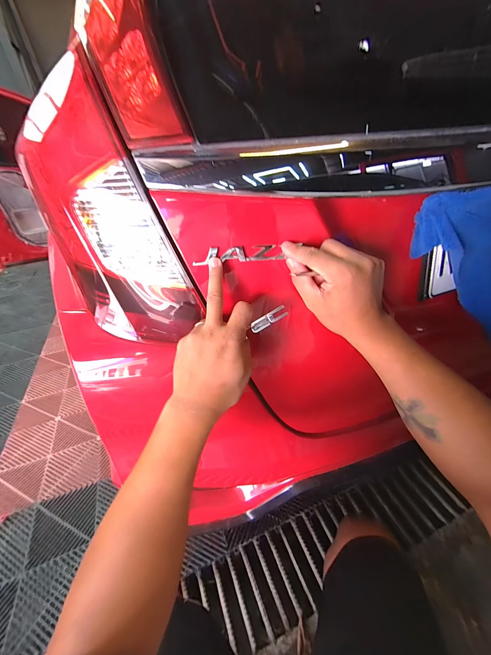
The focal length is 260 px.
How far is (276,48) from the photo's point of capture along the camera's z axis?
29.2 centimetres

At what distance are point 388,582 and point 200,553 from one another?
0.59 metres

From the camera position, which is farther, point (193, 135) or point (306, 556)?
point (306, 556)

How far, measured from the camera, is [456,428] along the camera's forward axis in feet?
0.90

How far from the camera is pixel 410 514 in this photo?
0.89 m

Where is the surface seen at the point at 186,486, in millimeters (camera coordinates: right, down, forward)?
(-61, 163, 262)

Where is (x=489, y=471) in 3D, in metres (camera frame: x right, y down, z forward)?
(0.248, 0.146, 0.259)

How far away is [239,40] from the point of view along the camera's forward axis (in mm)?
293

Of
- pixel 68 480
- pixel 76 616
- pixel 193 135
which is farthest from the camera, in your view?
pixel 68 480

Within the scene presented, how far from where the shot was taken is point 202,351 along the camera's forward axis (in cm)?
29.7

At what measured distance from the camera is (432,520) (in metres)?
0.89

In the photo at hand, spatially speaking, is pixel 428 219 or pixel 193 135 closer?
pixel 193 135

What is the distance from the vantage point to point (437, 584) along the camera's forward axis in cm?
75.7

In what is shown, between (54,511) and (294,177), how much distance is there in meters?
1.51

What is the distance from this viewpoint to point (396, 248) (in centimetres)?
43.6

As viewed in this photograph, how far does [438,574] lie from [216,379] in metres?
1.03

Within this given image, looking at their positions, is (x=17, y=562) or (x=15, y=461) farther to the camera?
(x=15, y=461)

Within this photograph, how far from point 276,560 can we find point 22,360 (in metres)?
1.92

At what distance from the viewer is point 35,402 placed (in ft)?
4.40

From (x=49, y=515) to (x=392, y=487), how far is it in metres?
1.29

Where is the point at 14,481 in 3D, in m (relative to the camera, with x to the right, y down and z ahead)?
(-0.934, 0.622, 1.030)

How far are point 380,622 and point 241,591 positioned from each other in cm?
49.8

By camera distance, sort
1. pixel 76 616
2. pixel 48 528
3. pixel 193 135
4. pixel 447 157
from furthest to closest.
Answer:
pixel 48 528 > pixel 447 157 > pixel 193 135 > pixel 76 616
